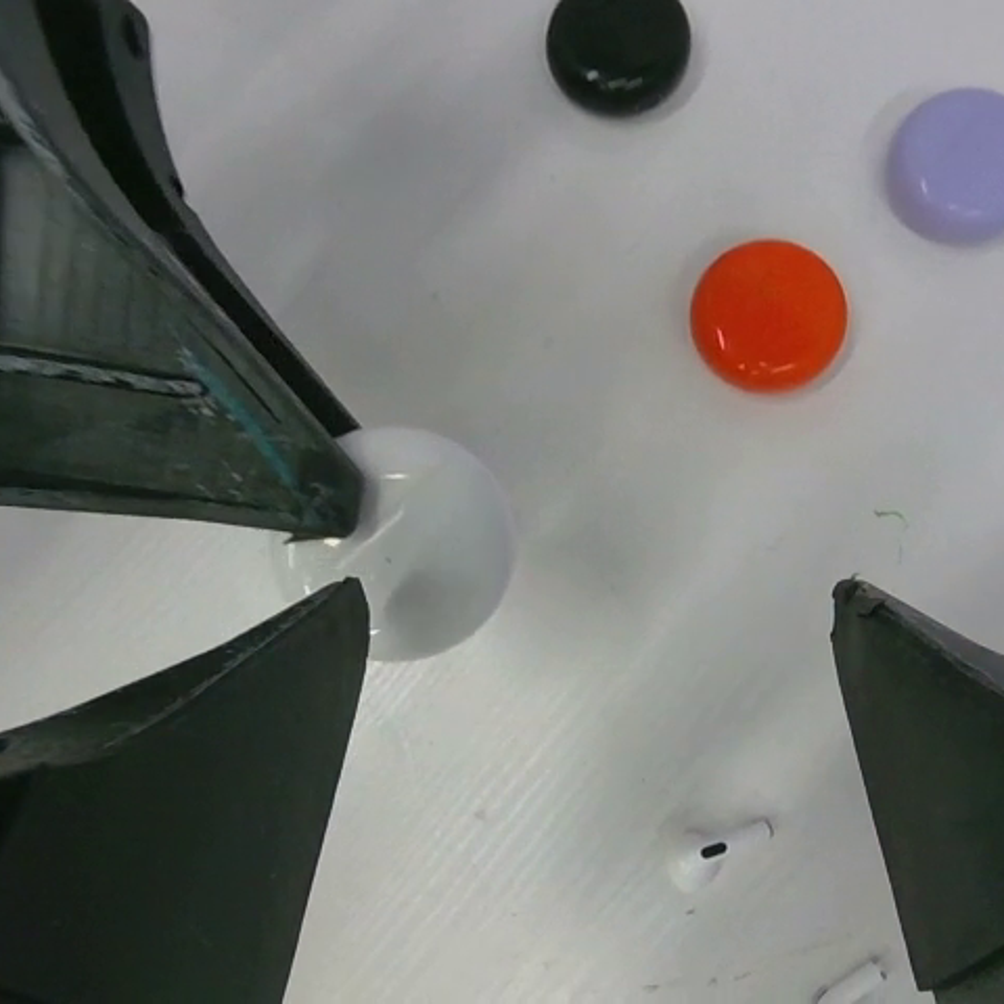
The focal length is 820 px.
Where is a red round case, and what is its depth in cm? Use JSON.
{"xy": [770, 314], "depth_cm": 24.9}
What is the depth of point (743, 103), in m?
0.280
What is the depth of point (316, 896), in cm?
25.2
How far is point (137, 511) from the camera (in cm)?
14.4
